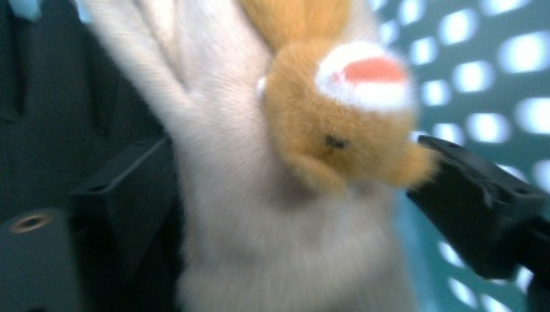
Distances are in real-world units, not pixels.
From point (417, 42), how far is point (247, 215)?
4.85 inches

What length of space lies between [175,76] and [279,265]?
65 millimetres

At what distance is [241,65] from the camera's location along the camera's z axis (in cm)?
8.2

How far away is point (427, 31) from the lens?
13.9 centimetres

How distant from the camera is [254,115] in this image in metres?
0.081

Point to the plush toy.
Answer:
(279, 195)

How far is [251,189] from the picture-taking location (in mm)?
82

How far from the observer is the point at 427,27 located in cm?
13.9

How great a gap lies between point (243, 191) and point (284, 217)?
15 millimetres

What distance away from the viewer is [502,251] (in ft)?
0.233

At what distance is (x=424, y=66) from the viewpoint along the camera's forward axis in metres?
0.141

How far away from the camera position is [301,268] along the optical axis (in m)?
0.084

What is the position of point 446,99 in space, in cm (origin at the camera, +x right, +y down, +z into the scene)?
(8.5, -2.8, 13.9)

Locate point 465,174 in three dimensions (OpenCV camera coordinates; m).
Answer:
(0.053, 0.005, 0.079)

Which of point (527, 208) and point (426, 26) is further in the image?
point (426, 26)

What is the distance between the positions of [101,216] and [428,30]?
0.158m

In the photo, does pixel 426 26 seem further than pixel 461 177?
Yes

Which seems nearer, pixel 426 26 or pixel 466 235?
pixel 466 235
